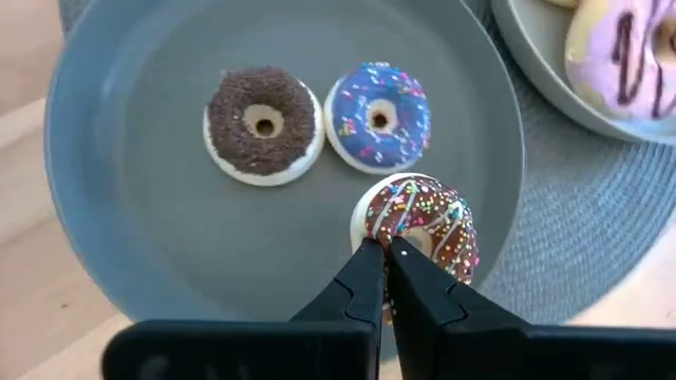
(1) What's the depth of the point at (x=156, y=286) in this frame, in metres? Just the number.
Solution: 0.124
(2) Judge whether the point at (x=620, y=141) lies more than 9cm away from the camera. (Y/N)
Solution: Y.
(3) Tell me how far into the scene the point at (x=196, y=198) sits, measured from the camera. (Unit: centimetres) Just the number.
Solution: 14.0
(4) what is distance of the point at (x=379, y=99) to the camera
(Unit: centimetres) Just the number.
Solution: 15.1
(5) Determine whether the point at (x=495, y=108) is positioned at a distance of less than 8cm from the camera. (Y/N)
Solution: N.
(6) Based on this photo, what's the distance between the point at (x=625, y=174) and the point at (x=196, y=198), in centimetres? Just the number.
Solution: 23.9
